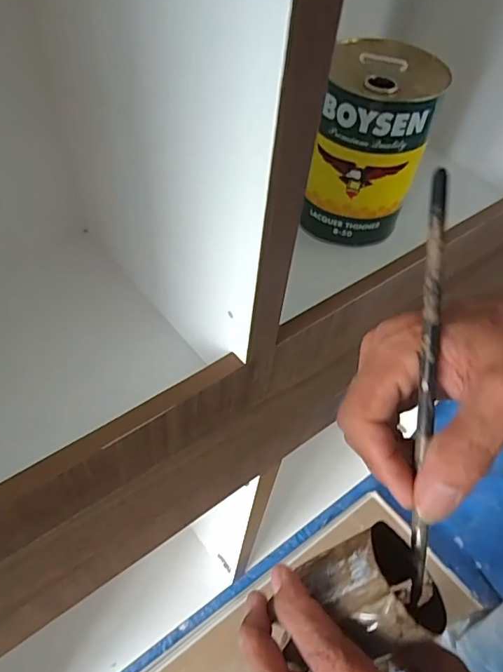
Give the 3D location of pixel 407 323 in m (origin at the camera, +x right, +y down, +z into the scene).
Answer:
(0.072, -0.003, 0.223)

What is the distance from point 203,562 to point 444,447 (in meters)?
1.10

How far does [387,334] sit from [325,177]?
1.635ft

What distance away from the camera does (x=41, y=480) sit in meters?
0.39

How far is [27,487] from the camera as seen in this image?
1.267 ft

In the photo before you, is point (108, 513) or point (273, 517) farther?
point (273, 517)

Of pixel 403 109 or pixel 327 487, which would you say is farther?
pixel 327 487

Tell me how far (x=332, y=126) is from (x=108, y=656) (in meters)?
1.14

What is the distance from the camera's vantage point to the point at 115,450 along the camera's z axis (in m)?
0.42

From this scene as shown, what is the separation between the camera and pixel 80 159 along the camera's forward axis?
618 mm

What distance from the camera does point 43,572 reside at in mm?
418

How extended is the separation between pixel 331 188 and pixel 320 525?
3.022 ft

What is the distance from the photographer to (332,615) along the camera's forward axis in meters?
0.21

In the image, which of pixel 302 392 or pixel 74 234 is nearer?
pixel 302 392

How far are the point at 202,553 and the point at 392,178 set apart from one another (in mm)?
958

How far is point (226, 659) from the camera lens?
1006 mm

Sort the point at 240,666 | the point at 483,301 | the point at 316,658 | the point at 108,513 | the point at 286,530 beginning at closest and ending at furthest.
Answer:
the point at 316,658
the point at 483,301
the point at 108,513
the point at 240,666
the point at 286,530

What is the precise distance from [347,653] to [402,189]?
61.4cm

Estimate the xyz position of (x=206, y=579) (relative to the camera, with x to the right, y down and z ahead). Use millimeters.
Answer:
(-115, 625, 1120)

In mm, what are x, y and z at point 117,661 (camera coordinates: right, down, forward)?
(-307, 749, 971)

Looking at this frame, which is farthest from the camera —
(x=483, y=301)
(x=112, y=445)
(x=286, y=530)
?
(x=286, y=530)

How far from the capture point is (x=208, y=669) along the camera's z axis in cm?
99.1

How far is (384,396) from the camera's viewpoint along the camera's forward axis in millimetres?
216
